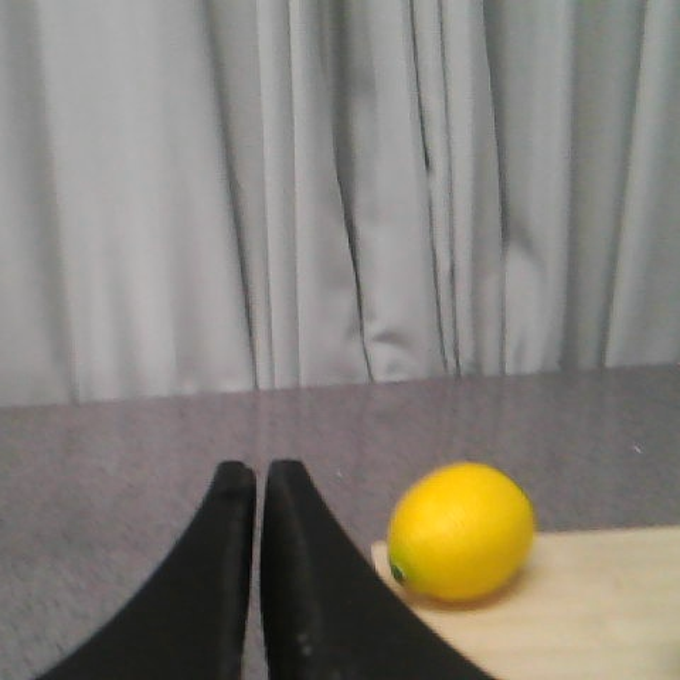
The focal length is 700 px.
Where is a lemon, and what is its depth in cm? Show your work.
Location: (461, 534)
Edges: (440, 599), (481, 464)
Span in pixels = √((481 - 440)² + (599 - 464)²) = 141 px
Real span ≈ 7.7 cm
Depth = focal length × real span / span in pixels = 700 × 7.7 / 141 = 38.2 cm
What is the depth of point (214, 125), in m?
0.689
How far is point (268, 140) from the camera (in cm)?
68.0
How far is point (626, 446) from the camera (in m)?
0.598
